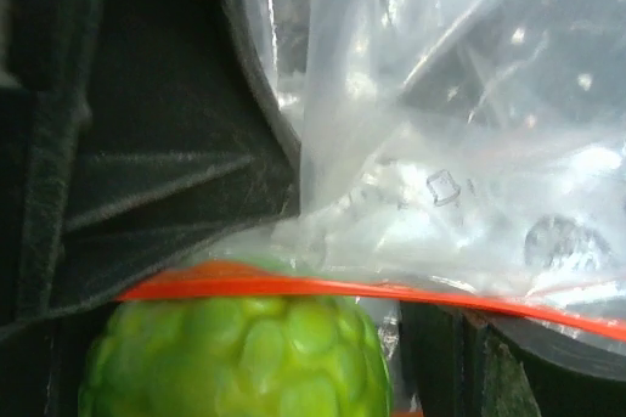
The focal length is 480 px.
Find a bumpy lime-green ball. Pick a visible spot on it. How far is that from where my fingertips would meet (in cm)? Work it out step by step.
Where the fingertips would meet: at (266, 276), depth ≈ 14.9 cm
Bumpy lime-green ball: at (220, 403), depth ≈ 8.3 cm
Ahead = object depth - fingertip depth = 8.3 - 14.9 = -6.6 cm
Right of the fingertips ≈ -0.4 cm
Down from the fingertips ≈ 1.5 cm
Distance = √(ahead² + right² + down²) = √((-6.6)² + (-0.4)² + 1.5²) = 6.8 cm
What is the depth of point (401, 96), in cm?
16.2
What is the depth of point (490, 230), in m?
0.151
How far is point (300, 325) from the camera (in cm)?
9.4
